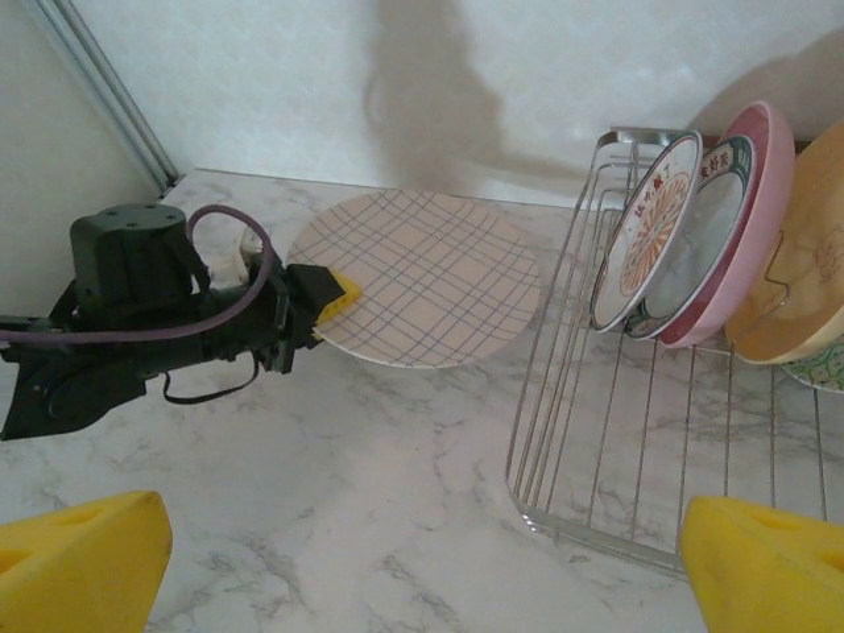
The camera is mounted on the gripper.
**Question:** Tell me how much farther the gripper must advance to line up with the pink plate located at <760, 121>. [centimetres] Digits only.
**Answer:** 32.9

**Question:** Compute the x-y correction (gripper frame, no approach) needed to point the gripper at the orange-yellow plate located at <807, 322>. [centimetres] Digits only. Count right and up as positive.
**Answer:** [26.1, -7.6]

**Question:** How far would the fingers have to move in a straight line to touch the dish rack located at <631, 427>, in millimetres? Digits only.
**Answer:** 397

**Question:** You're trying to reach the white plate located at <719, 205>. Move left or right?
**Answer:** right

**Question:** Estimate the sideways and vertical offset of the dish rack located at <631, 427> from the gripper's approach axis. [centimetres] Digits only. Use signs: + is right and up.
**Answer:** [17.5, -19.6]

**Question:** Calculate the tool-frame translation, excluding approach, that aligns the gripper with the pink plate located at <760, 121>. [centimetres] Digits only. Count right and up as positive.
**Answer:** [23.9, 4.8]

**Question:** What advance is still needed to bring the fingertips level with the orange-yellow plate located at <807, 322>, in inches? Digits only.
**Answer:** 10.0

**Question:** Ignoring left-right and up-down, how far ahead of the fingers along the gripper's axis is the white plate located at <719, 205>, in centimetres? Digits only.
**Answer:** 33.8

